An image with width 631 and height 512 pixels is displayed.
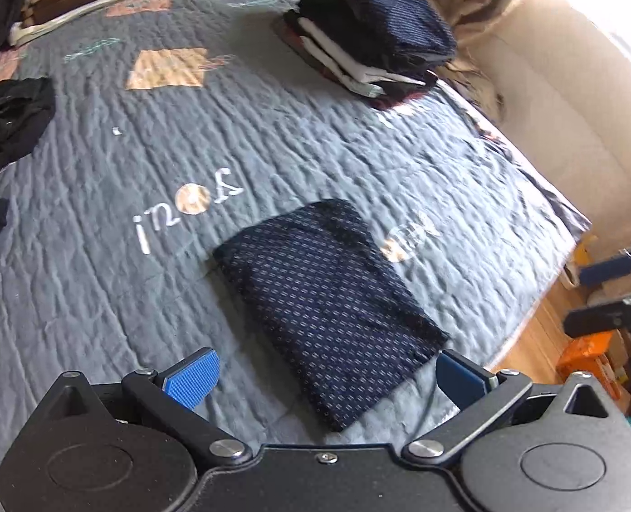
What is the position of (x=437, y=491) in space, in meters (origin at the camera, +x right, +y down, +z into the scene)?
(0.022, 0.043, 0.048)

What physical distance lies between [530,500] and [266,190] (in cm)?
57.3

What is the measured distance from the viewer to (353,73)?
703mm

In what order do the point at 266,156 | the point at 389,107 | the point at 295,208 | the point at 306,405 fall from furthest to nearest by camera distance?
1. the point at 389,107
2. the point at 266,156
3. the point at 295,208
4. the point at 306,405

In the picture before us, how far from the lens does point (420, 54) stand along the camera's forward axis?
2.108 ft

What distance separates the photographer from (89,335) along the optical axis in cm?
39.8

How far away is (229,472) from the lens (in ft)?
0.176

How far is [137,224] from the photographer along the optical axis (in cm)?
49.0

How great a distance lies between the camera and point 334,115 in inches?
27.07

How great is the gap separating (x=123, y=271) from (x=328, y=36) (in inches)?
27.98

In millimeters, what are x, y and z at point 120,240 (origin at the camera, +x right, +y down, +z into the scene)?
(-307, -27, 471)

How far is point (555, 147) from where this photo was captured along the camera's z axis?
1195mm

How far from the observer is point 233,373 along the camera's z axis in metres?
0.426

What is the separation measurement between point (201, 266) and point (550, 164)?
154.1 centimetres

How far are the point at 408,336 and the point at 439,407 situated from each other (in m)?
0.128

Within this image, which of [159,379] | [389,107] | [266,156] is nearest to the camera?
[159,379]

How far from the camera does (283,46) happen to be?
0.780m

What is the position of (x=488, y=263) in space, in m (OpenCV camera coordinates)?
(0.333, 0.013, 0.596)

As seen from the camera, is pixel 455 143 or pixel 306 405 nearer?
pixel 306 405

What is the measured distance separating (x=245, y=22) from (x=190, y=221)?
707mm

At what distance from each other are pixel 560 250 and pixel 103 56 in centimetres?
127.5

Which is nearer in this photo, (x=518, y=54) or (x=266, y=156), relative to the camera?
(x=266, y=156)

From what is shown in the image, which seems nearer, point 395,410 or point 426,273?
point 395,410
